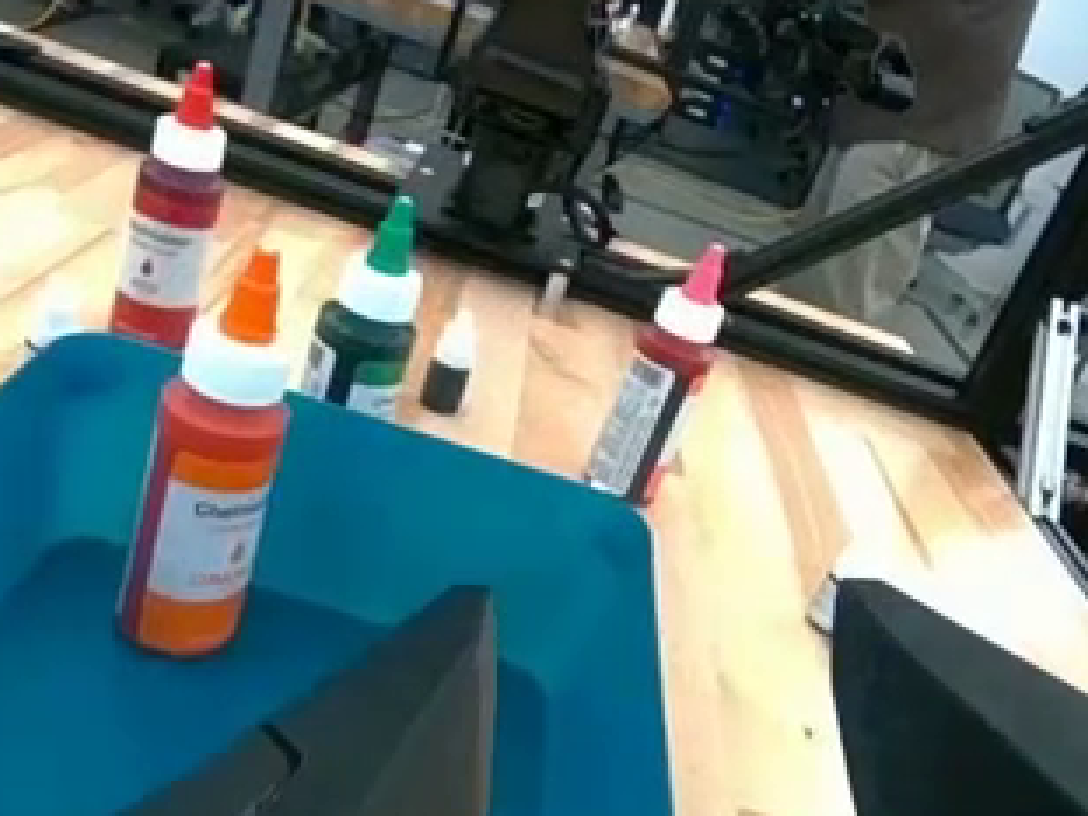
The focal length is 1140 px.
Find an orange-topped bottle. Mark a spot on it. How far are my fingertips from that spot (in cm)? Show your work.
Where the fingertips would meet: pixel (675, 640), depth ≈ 11.0 cm
Orange-topped bottle: pixel (225, 418), depth ≈ 29.6 cm
Forward = object depth − fingertip depth = 29.6 − 11.0 = 18.6 cm
Right of the fingertips ≈ -10.0 cm
Down from the fingertips ≈ -2.5 cm
Total distance = √(forward² + right² + down²) = √(18.6² + (-10.0)² + (-2.5)²) = 21.3 cm
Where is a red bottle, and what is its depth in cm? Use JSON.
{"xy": [180, 183], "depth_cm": 44.3}
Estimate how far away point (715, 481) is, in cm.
57.1
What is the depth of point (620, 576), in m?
0.352
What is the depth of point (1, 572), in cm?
32.2
